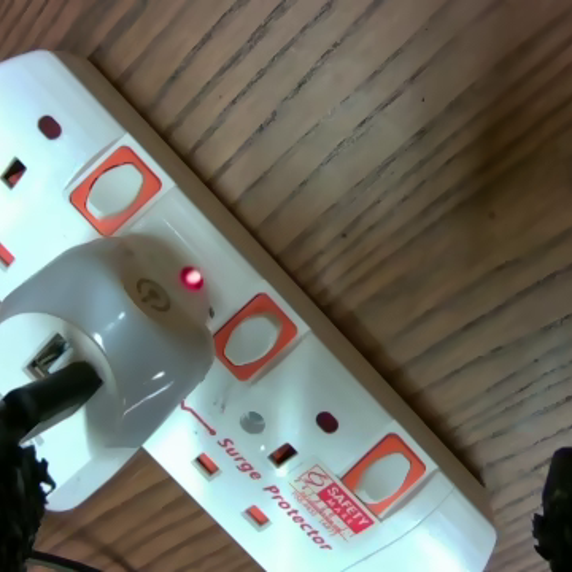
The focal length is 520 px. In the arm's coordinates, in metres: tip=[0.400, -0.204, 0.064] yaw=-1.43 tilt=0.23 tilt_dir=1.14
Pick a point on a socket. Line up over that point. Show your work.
Socket: pixel (269, 272)
Going straight down, the gripper lands at: (335, 353)
Error right in the picture ≈ -0.020 m
Error up in the picture ≈ 0.020 m
Picture right, in the arm's axes = (cos(yaw), sin(yaw)) = (cos(-1.43), sin(-1.43)) = (0.140, -0.990)
Picture up, in the arm's axes = (-sin(yaw), cos(yaw)) = (0.990, 0.140)
Move = error right * picture right + error up * picture up = -0.020 * (0.140, -0.990) + 0.020 * (0.990, 0.140) = (0.017, 0.023) m
Goal = tip + move = (0.400, -0.204) + (0.017, 0.023) = (0.417, -0.181) m
Distance to move = sqrt(0.017^2 + 0.023^2) = 0.029 m
Lined up before the move (within 0.02 m)? 0.029 >= 0.02, so no
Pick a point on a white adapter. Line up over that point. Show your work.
White adapter: pixel (119, 343)
Going straight down, the gripper lands at: (335, 353)
Error right in the picture ≈ -0.042 m
Error up in the picture ≈ 0.015 m
Picture right, in the arm's axes = (cos(yaw), sin(yaw)) = (cos(-1.43), sin(-1.43)) = (0.140, -0.990)
Picture up, in the arm's axes = (-sin(yaw), cos(yaw)) = (0.990, 0.140)
Move = error right * picture right + error up * picture up = -0.042 * (0.140, -0.990) + 0.015 * (0.990, 0.140) = (0.009, 0.044) m
Goal = tip + move = (0.400, -0.204) + (0.009, 0.044) = (0.409, -0.160) m
Distance to move = sqrt(0.009^2 + 0.044^2) = 0.045 m
Lined up before the move (within 0.02 m)? 0.045 >= 0.02, so no
